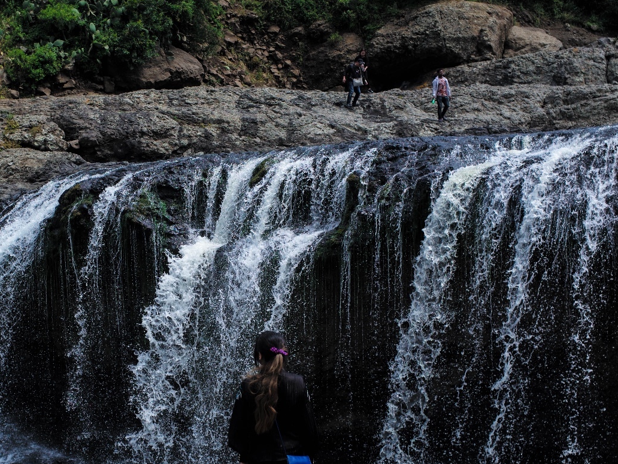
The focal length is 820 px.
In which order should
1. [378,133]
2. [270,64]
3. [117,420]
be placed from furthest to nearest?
[270,64] → [378,133] → [117,420]

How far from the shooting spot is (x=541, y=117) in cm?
1532

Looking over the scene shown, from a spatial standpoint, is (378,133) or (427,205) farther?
(378,133)

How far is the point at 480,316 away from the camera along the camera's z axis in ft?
28.2

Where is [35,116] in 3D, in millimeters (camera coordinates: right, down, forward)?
(-4880, -2074, 14284)

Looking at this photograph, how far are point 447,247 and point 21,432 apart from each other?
20.1ft

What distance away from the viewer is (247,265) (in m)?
9.62

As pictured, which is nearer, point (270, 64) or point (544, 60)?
point (544, 60)

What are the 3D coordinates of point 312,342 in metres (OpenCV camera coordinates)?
(0.04, 1.25, 9.32)

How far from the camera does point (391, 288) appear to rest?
9037 mm

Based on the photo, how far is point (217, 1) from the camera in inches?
836

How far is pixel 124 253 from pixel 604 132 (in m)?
5.73

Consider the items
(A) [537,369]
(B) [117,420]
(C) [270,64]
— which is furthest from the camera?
(C) [270,64]

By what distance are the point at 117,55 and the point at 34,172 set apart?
5.21 m

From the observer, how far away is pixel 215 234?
10460mm

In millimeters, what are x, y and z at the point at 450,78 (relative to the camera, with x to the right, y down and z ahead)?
(2878, -3180, 18009)

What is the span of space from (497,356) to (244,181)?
3911 mm

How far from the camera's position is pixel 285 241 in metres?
9.74

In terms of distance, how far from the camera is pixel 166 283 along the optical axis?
9.79m

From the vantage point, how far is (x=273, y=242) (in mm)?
9805

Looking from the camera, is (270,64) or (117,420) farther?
(270,64)

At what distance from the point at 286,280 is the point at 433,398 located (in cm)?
207

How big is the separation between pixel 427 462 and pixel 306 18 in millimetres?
15586
